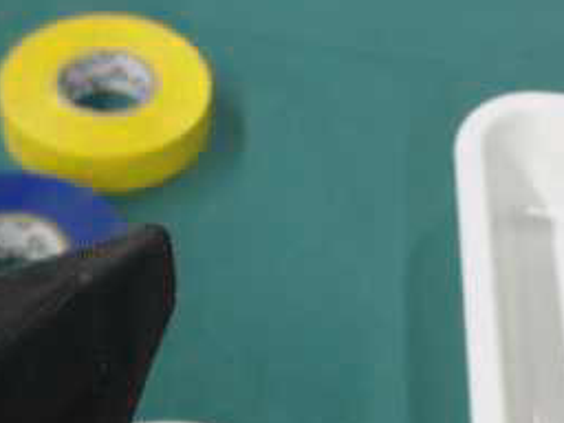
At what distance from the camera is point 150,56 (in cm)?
51.9

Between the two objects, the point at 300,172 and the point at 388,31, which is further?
the point at 388,31

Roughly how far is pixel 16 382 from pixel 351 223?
0.379m

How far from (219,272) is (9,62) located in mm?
107

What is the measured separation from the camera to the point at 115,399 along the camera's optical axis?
14.1 centimetres

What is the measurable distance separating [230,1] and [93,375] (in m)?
0.449

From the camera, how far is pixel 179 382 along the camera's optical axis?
0.442m

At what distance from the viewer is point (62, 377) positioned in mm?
126

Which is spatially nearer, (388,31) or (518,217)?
(518,217)

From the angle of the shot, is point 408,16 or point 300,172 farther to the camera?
point 408,16

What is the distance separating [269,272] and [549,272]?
3.73 inches

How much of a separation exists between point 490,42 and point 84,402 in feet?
1.470

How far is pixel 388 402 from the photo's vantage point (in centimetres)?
44.1

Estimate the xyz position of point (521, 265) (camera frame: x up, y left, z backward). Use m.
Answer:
(-0.018, -0.081, -0.481)

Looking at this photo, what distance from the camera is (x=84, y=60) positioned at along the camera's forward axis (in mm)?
516

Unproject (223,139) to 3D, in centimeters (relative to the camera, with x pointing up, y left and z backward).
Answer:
(2.6, 2.1, -51.7)

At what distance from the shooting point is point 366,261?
1.576 ft

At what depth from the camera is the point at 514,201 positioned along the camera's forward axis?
49.3 centimetres

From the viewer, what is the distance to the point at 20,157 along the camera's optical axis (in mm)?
499

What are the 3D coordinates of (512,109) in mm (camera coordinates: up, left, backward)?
(35, -77, -477)

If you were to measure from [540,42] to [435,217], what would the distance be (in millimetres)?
111
